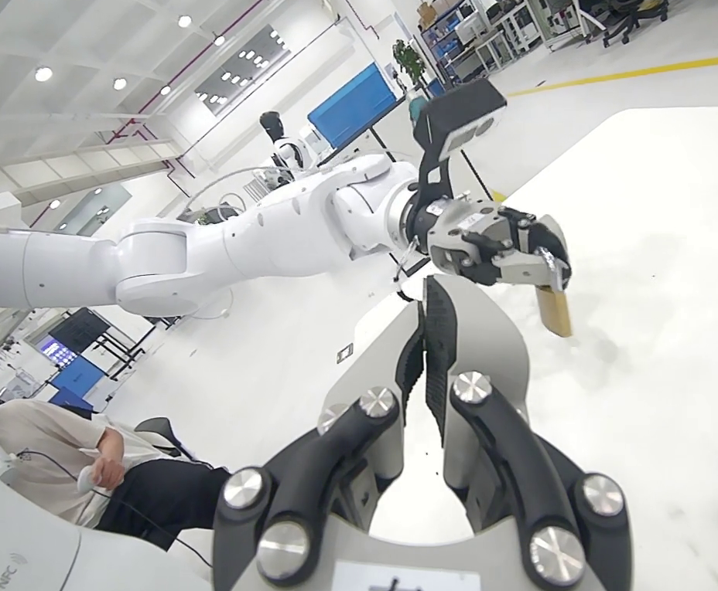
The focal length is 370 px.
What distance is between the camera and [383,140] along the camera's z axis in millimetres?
2052

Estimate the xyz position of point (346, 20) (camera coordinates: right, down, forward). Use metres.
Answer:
(-0.186, -4.159, 5.637)

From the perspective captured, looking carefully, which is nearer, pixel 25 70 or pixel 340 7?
pixel 25 70

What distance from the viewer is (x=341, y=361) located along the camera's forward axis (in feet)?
7.60

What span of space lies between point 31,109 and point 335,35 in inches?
161.21

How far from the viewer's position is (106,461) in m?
1.10

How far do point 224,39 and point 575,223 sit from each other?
22.693 feet

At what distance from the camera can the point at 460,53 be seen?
193.98 inches

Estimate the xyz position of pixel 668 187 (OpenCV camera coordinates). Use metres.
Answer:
(0.329, -0.116, 0.354)

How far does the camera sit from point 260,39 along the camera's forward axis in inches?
228.47

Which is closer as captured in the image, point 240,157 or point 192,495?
point 192,495

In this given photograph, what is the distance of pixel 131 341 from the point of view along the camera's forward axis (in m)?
5.58

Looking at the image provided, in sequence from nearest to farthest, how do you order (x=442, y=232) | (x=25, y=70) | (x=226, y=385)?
(x=442, y=232), (x=226, y=385), (x=25, y=70)

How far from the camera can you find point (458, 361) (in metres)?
0.10

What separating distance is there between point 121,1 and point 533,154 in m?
4.59

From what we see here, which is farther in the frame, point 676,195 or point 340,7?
point 340,7

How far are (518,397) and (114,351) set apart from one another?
20.842 feet

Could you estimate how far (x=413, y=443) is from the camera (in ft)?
1.20

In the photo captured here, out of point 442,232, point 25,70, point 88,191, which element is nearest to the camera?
point 442,232

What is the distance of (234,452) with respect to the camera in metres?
2.44

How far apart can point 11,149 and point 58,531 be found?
625.1 centimetres

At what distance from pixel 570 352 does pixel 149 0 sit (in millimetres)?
5781

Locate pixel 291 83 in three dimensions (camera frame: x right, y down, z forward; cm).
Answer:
(-101.0, -323.7, 581.5)
